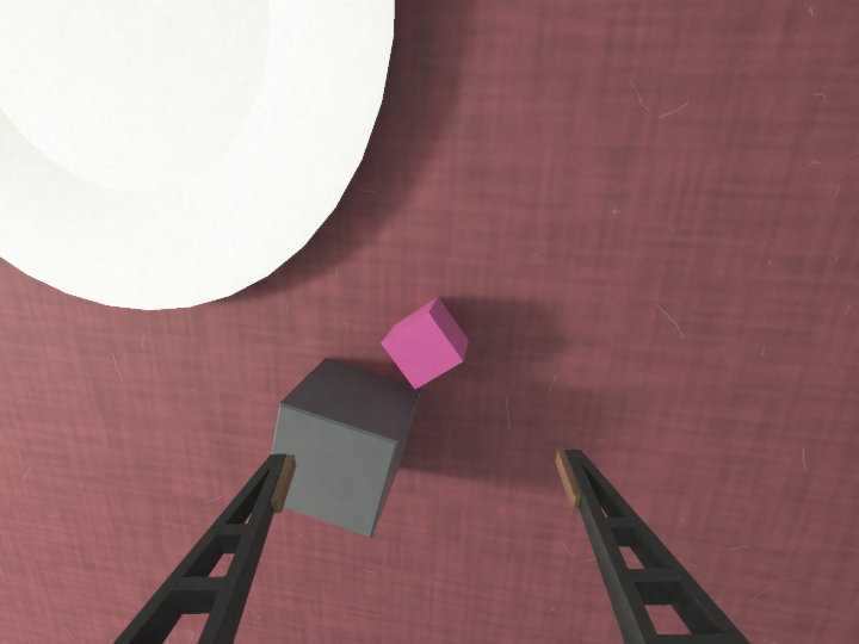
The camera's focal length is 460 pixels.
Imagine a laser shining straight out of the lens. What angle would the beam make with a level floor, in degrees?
70
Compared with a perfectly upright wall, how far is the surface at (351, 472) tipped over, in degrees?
90
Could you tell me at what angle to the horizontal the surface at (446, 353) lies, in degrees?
1
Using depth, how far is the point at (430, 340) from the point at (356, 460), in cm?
5.9
